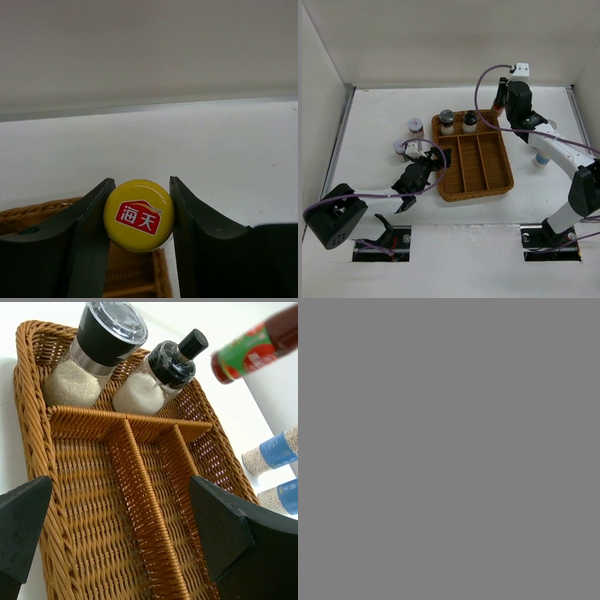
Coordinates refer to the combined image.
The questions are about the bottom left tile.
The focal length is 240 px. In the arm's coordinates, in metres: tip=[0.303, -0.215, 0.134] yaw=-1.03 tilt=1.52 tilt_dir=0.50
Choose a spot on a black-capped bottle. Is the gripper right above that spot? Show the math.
Black-capped bottle: at (165, 370)
Spot straight below the gripper: (55, 531)
Gap right in the picture ≈ 0.061 m
Gap up in the picture ≈ 0.166 m
Picture right, in the arm's axes = (cos(yaw), sin(yaw)) = (cos(-1.03), sin(-1.03)) = (0.515, -0.857)
Picture up, in the arm's axes = (-sin(yaw), cos(yaw)) = (0.857, 0.515)
Move = gap right × picture right + gap up × picture up = 0.061 × (0.515, -0.857) + 0.166 × (0.857, 0.515) = (0.174, 0.033) m
Goal = tip + move = (0.303, -0.215) + (0.174, 0.033) = (0.477, -0.182) m
Distance to move = √(0.174² + 0.033²) = 0.177 m
Lined up (within 0.02 m)? 0.177 ≥ 0.02, so no
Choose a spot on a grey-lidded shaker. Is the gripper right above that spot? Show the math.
Grey-lidded shaker: at (97, 351)
Spot straight below the gripper: (55, 531)
Gap right in the picture ≈ -0.022 m (as if seen from straight overhead; perspective puts the point's pixel right of the landing spot)
Gap up in the picture ≈ 0.129 m
Picture right, in the arm's axes = (cos(yaw), sin(yaw)) = (cos(-1.03), sin(-1.03)) = (0.515, -0.857)
Picture up, in the arm's axes = (-sin(yaw), cos(yaw)) = (0.857, 0.515)
Move = gap right × picture right + gap up × picture up = -0.022 × (0.515, -0.857) + 0.129 × (0.857, 0.515) = (0.099, 0.085) m
Goal = tip + move = (0.303, -0.215) + (0.099, 0.085) = (0.402, -0.130) m
Distance to move = √(0.099² + 0.085²) = 0.130 m
Lined up (within 0.02 m)? 0.130 ≥ 0.02, so no
